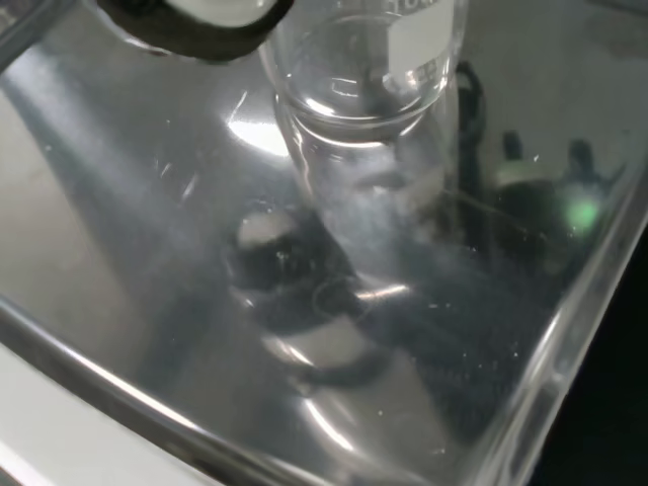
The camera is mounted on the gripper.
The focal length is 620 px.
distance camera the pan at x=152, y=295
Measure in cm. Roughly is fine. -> Roughly 14 centimetres.
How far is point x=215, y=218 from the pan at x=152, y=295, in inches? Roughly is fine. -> Roughly 1 inch.
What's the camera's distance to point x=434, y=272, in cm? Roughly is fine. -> Roughly 13 centimetres.
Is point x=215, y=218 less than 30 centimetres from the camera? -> Yes.
